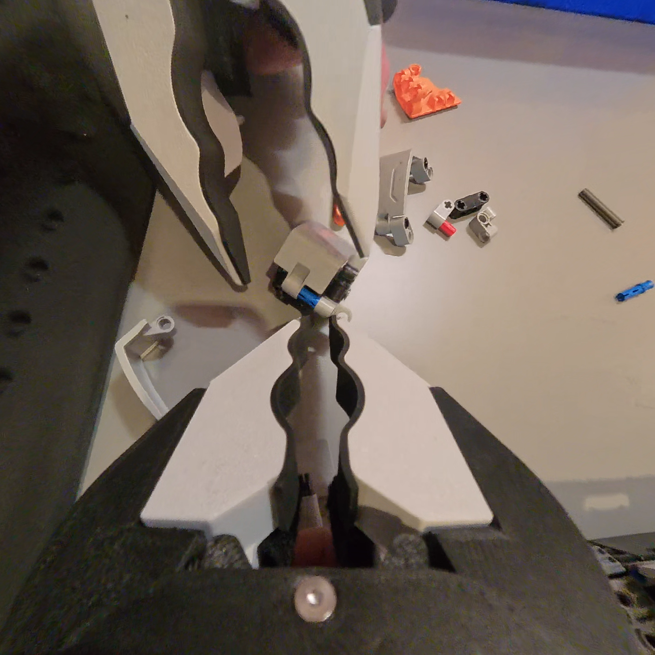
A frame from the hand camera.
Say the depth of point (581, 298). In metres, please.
That's 0.21m.
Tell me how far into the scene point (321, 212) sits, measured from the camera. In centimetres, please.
About 19cm from the camera.
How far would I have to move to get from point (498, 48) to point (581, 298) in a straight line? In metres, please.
My estimate is 0.18m.
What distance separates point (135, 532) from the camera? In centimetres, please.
6cm from the camera.
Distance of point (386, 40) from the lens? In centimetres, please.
The depth is 24cm.
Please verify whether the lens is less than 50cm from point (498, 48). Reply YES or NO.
YES
